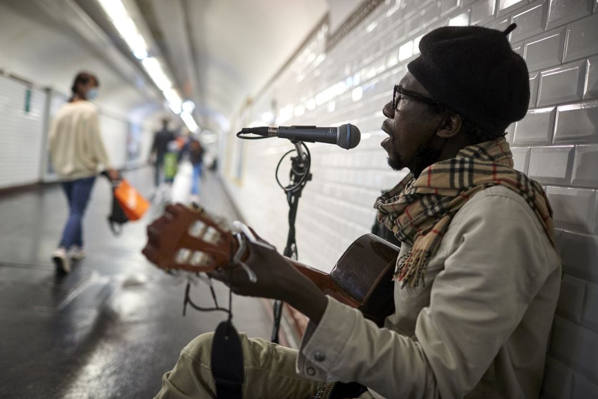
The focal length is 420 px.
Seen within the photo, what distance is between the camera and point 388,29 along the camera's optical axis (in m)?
2.71

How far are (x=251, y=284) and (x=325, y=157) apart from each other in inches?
108

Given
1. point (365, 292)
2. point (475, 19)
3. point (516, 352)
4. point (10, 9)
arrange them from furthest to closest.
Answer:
point (10, 9) > point (475, 19) > point (365, 292) > point (516, 352)

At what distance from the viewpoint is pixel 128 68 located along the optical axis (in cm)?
1165

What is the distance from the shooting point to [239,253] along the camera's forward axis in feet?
2.88

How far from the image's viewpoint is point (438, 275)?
1007mm

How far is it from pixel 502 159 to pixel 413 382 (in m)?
0.66

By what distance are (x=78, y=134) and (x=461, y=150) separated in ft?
13.6

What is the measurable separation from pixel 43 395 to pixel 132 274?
2258mm

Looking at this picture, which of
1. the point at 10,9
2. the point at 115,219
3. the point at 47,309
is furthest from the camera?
the point at 10,9

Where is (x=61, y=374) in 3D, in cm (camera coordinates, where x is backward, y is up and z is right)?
(-236, -99, -134)

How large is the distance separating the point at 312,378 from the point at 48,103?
12223 millimetres

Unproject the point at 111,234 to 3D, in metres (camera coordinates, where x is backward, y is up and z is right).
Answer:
(-6.04, -0.51, -2.70)

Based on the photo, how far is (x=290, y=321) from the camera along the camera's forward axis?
3.39 metres

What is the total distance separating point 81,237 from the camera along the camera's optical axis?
4.45m

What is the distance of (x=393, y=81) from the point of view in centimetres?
248

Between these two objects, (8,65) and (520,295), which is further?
(8,65)

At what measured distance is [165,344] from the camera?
2.86 metres

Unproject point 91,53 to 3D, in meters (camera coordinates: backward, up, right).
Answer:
(-10.23, 3.58, -5.08)

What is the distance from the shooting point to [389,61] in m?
2.58

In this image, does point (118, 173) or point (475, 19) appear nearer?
point (475, 19)

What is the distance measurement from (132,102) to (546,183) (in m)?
19.0

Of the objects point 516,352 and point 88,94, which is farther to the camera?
point 88,94
